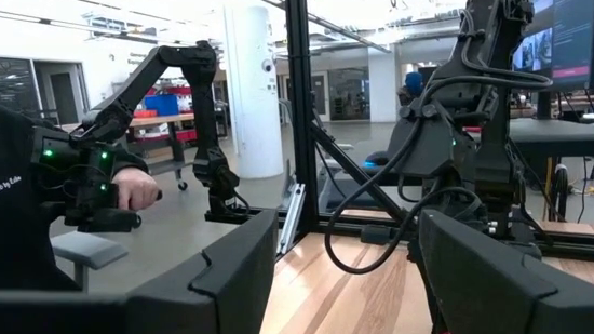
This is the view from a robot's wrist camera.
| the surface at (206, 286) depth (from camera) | 2.5 inches |
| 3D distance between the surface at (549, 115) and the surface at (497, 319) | 64.0 inches |
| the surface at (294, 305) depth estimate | 19.7 inches |
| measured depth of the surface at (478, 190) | 23.1 inches |
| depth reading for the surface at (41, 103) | 194.3 inches |
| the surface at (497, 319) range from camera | 2.6 inches |
